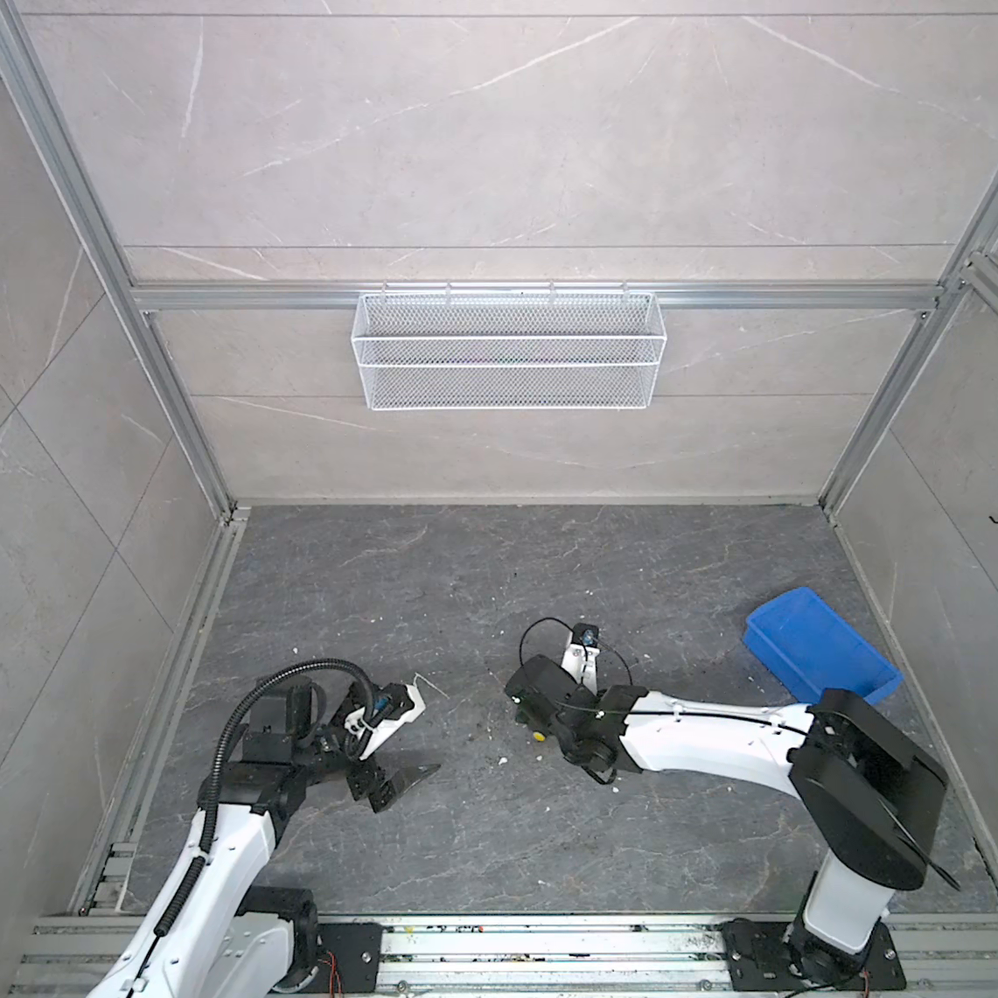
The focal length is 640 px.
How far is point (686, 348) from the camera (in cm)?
102.4
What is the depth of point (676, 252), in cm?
90.8
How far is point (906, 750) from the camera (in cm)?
49.4
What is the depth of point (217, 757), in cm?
56.1
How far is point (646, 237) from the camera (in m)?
0.889
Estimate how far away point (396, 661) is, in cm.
101.4
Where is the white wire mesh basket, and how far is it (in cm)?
(405, 361), 95.9 cm
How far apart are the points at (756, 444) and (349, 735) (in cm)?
89.8
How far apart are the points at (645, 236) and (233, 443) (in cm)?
78.2
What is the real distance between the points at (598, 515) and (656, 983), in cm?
74.7
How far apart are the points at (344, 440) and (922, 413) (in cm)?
97.4
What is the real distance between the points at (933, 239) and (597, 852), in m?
0.964
